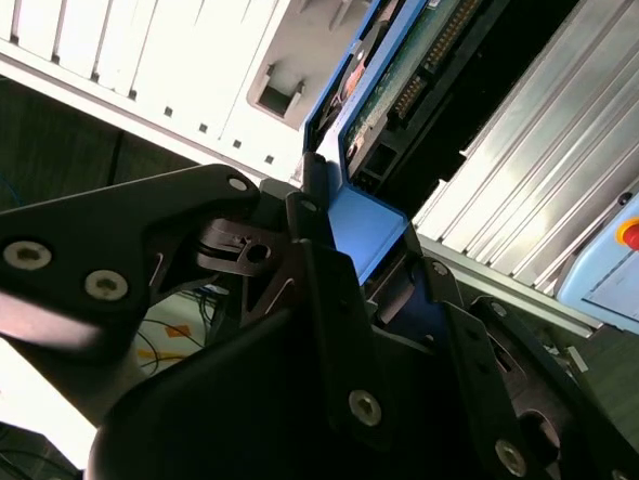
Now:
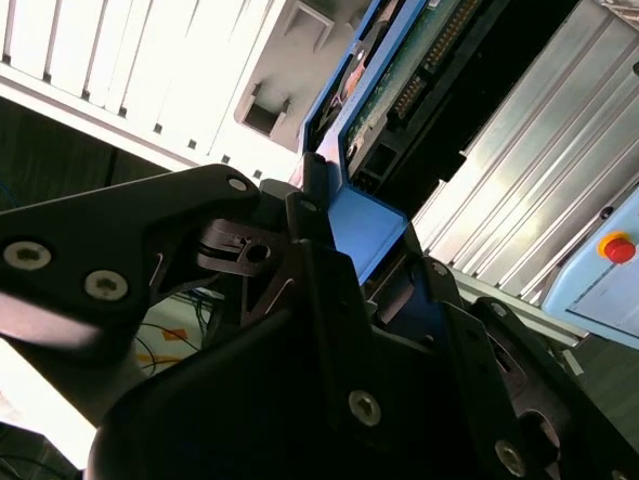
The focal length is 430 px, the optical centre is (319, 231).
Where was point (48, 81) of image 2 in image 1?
[56, 63]
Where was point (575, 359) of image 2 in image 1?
[581, 355]
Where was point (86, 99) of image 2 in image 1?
[95, 81]
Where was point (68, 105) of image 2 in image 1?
[77, 87]
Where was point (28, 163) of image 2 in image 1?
[31, 157]
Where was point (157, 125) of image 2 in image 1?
[167, 108]
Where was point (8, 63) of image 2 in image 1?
[15, 43]
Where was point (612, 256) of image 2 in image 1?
[631, 242]
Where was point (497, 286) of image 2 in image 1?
[511, 275]
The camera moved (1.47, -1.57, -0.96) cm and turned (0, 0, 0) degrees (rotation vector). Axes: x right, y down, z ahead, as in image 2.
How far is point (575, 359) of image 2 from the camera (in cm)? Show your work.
Same point in image 1: (581, 355)
Lens distortion: small
With the camera's turn undone = (581, 355) rotated by (0, 0, 0) degrees = (581, 355)
Shift in x = 581 - 575 = 6 px, too small to triangulate
Depth ~ 182.9 cm
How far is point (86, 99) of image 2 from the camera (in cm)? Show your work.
Same point in image 1: (95, 81)
Lens distortion: small
With the camera's turn undone = (95, 81) rotated by (0, 0, 0) degrees = (95, 81)
Shift in y = 81 - 99 = -18 px
Pixels from centre = 81 - 231 = -150 px
Depth = (focal length * move down - pixels from centre * move ahead) / shift = (430 * (-1.57) - (-150) * (-0.96)) / (-18) = (-675.1 - 144) / (-18) = -819.1 / (-18) = 45.5 cm
